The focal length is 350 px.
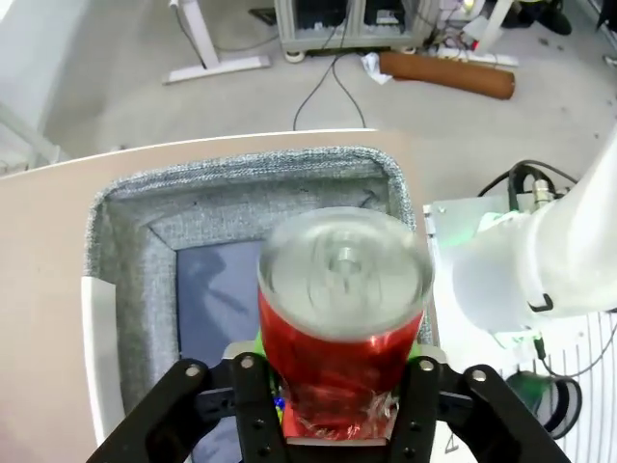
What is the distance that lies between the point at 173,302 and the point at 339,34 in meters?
1.308

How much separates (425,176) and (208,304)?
1.075 metres

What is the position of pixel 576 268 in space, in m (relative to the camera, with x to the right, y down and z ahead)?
(0.219, 0.023, 0.216)

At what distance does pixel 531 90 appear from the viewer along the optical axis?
4.301 ft

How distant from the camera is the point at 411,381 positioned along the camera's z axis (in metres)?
0.098

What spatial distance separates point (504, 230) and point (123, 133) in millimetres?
1527

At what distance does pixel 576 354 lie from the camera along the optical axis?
1.189 ft

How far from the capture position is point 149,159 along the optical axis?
0.342 m

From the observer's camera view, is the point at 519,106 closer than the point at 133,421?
No

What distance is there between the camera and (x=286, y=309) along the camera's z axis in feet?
0.322

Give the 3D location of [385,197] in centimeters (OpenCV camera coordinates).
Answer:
(6.1, -3.0, 24.6)

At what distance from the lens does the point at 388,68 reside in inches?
50.64

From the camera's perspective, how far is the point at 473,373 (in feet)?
0.315

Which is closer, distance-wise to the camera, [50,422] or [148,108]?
[50,422]

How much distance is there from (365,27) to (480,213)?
115.6cm

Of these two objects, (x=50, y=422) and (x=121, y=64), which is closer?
(x=50, y=422)

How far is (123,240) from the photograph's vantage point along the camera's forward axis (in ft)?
0.874
